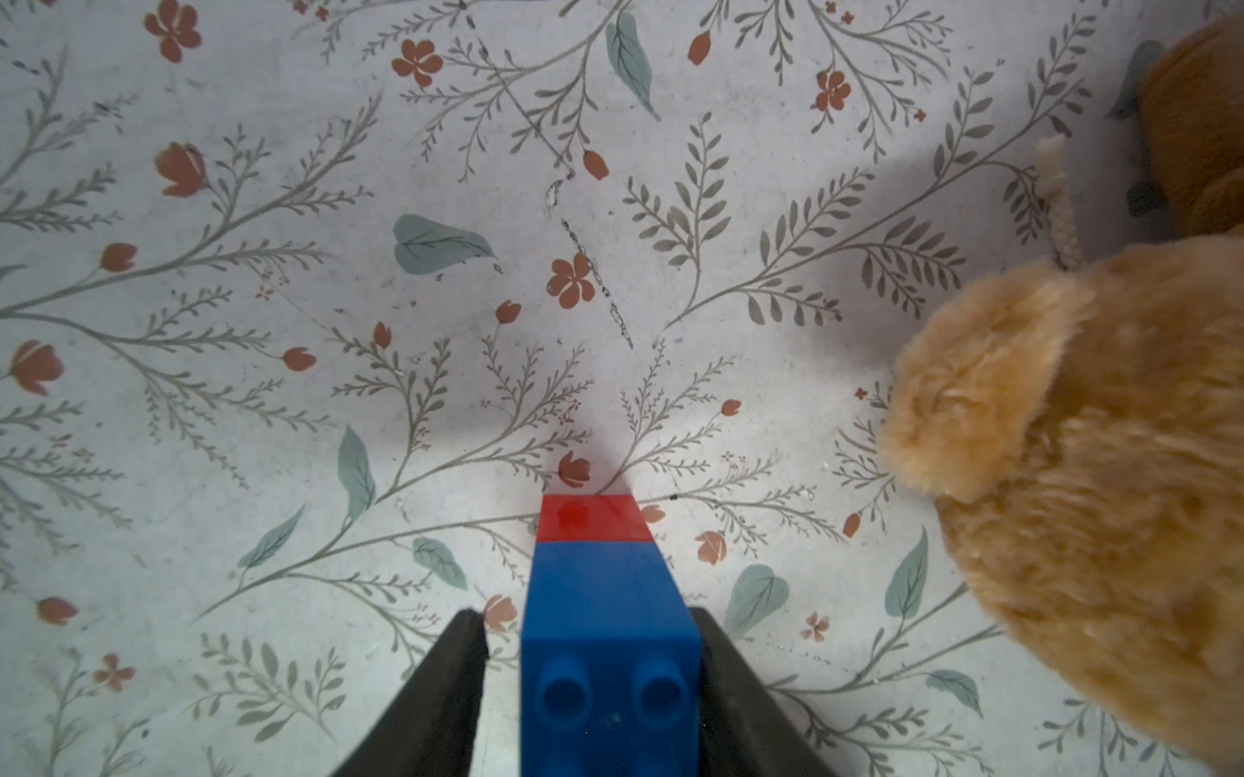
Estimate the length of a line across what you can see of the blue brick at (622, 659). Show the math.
Physical span ≈ 3.1 cm
Edges: (521, 659), (700, 659)
Span in the image = 700 − 521 = 179 px
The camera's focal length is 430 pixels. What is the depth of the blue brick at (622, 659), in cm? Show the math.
Depth = focal length × physical span ÷ span in the image = 430 × 3.1 ÷ 179 = 7.4 cm
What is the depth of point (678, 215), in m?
0.14
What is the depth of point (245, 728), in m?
0.15
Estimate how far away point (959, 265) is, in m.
0.15
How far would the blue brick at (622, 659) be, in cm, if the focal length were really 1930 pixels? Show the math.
Depth = focal length × physical span ÷ span in the image = 1930 × 3.1 ÷ 179 = 33.4 cm
